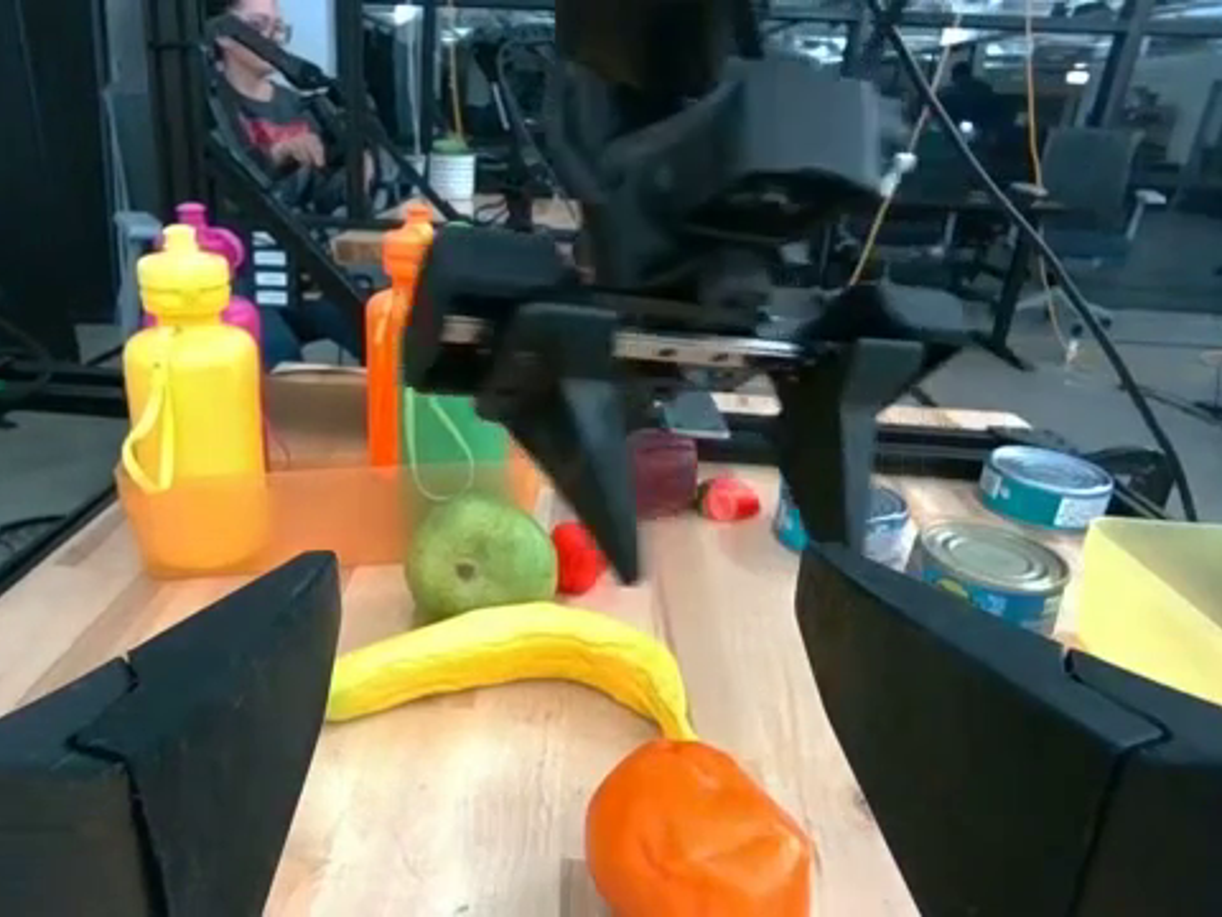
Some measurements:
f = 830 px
Prompt: Ignore everything else; how wide is the green pear? Reply in plain English.
Response: The green pear is roughly 0.075 m across.

Prompt: In three-dimensional space, how far apart are the green pear at <482, 561> and the banana at <500, 645>? Reply in plain English.
Response: Taking depth into account, the green pear at <482, 561> and the banana at <500, 645> are 0.045 m apart.

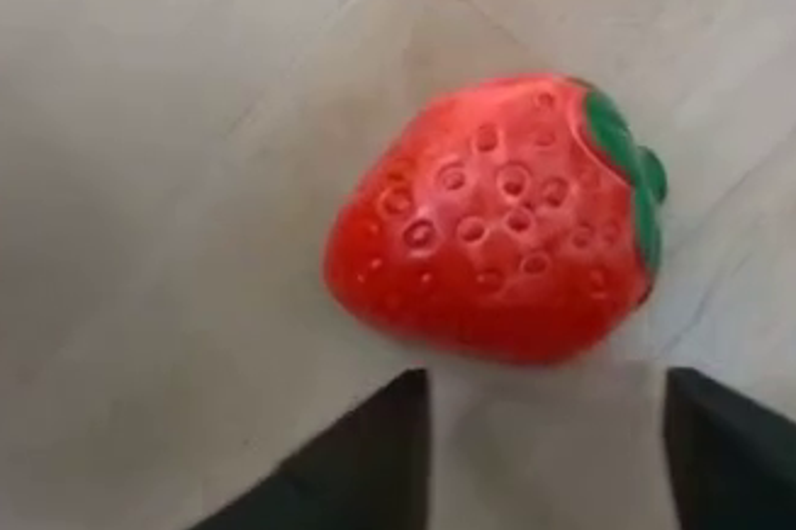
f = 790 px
Prompt: Ignore everything else; how wide is the strawberry? Reply in plain English.
Response: The strawberry is roughly 0.039 m across.

